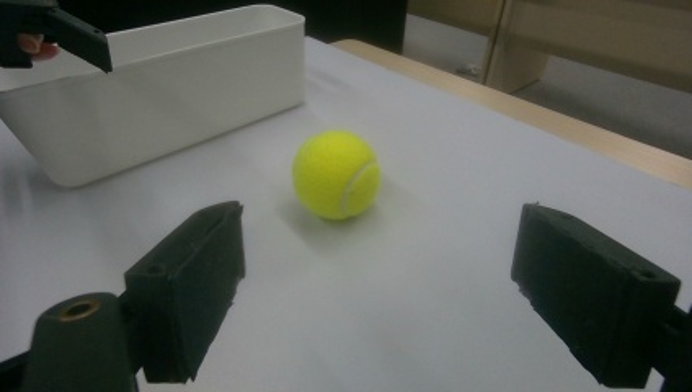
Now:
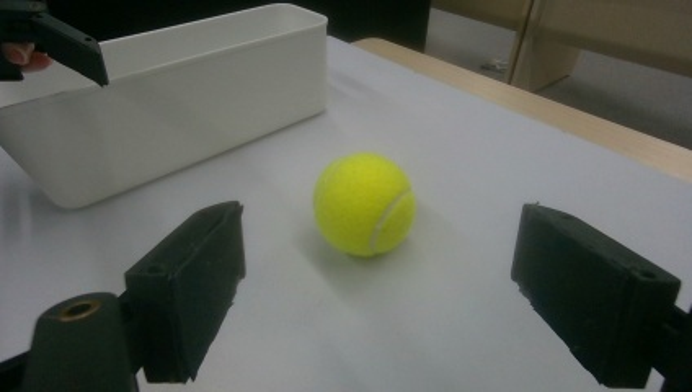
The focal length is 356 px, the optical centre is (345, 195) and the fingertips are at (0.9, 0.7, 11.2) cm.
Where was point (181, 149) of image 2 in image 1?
[173, 135]
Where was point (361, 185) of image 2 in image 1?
[333, 154]
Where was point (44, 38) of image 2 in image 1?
[56, 30]
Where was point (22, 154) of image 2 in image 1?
[26, 134]
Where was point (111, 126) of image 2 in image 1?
[110, 110]
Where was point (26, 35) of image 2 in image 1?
[39, 27]
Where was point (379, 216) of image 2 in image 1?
[348, 181]
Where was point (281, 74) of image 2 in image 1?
[263, 67]
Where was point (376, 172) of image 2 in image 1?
[345, 144]
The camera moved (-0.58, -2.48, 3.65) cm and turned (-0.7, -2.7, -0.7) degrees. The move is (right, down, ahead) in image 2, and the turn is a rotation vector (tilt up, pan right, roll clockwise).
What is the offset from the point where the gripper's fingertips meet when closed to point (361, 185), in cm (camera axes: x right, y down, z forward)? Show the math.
Match in image 1: (333, 154)
Lens distortion: small
Corrected for the turn = (333, 154) rotated by (0.7, 2.7, 0.7) degrees = (350, 150)
Disparity in y = 150 − 185 = -35 px
Pixels from centre = 150 − 195 = -45 px
Depth = (focal length × move down − pixels from centre × move ahead) / disparity = (356 × (-2.48) − (-45) × 3.65) / (-35) = (-882.88 − (-164.25)) / (-35) = -718.63 / (-35) = 20.5 cm
Right of the camera = (x − centre x) × depth / focal length = (361 − 345) × 20.5 / 356 = 0.9 cm
Down from the camera = (y − centre y) × depth / focal length = (185 − 195) × 20.5 / 356 = -0.6 cm
Offset = (right, down, depth) − fingertips = (0.9, -0.6, 20.5) − (0.9, 0.7, 11.2) = (0.0, -1.3, 9.3) cm
Between the fingers? no
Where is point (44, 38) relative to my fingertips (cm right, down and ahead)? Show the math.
Match in image 1: (56, 30)
Lens distortion: small
Corrected for the turn = (56, 30) rotated by (0.7, 2.7, 0.7) degrees = (83, 27)
Disparity in x = 83 − 44 = 39 px
Pixels from centre = 83 − 345 = -262 px
Depth = (focal length × move right − pixels from centre × move ahead) / disparity = (356 × (-0.58) − (-262) × 3.65) / 39 = (-206.48 − (-956.3)) / 39 = 749.82 / 39 = 19.2 cm
Right of the camera = (x − centre x) × depth / focal length = (44 − 345) × 19.2 / 356 = -16.2 cm
Down from the camera = (y − centre y) × depth / focal length = (38 − 195) × 19.2 / 356 = -8.5 cm
Offset = (right, down, depth) − fingertips = (-16.2, -8.5, 19.2) − (0.9, 0.7, 11.2) = (-17.1, -9.2, 8.0) cm
Between the fingers? no
